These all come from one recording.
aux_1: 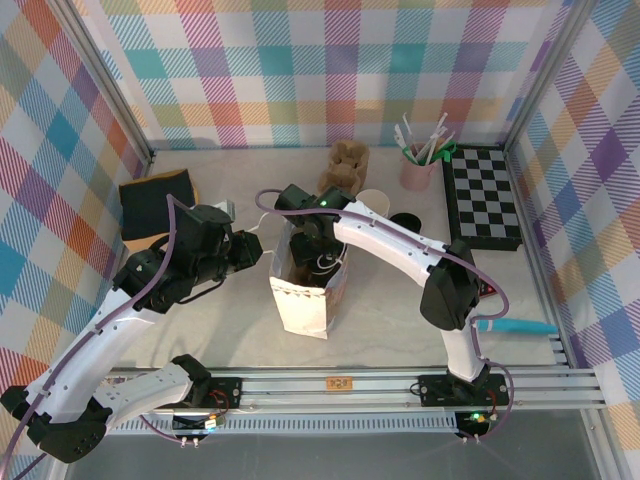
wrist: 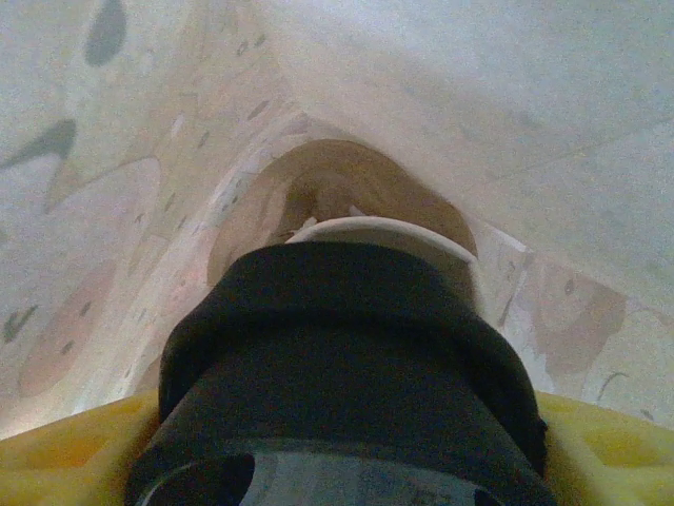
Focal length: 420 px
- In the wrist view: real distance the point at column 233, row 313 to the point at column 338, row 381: 2 centimeters.
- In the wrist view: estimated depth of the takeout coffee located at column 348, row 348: 7 centimeters.
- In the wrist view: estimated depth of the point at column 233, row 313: 7 centimeters.
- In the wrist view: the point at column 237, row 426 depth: 6 centimeters.
